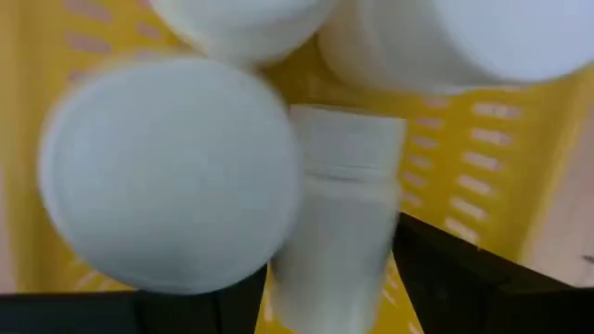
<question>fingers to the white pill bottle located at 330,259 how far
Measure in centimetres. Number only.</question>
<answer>2.6</answer>
